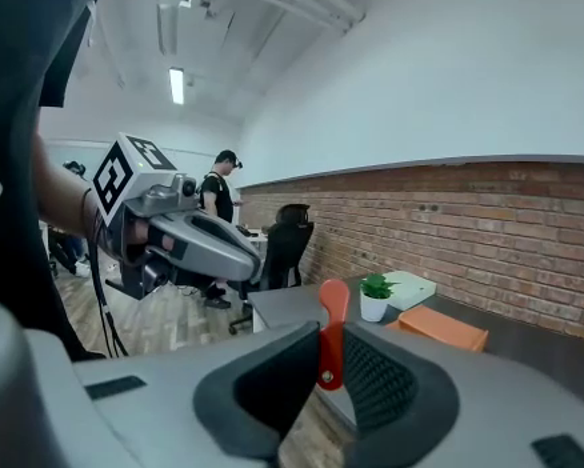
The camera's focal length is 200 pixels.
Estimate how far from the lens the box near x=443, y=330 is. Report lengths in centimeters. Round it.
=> 47
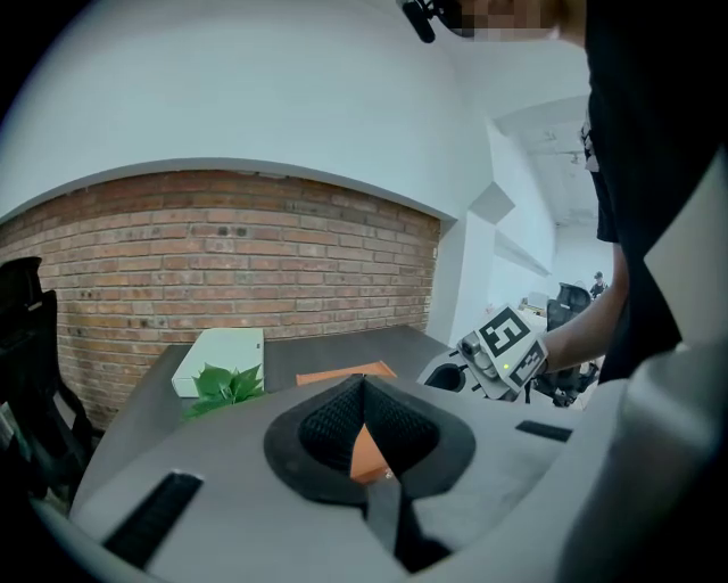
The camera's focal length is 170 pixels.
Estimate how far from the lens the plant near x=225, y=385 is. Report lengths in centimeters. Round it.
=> 24
